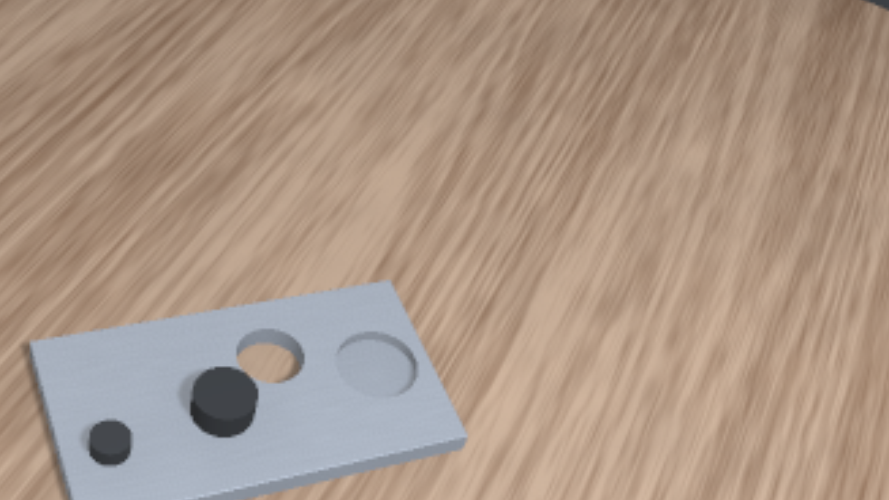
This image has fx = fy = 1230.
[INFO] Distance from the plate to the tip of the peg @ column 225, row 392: 1.3 cm
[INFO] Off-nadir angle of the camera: 46°
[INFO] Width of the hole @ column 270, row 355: 3.1 cm
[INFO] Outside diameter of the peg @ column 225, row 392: 2.8 cm
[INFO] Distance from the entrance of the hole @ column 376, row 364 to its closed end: 0.6 cm
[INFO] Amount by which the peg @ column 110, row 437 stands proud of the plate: 0.9 cm
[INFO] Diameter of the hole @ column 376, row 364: 3.8 cm
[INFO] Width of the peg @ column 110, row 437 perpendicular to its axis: 1.7 cm
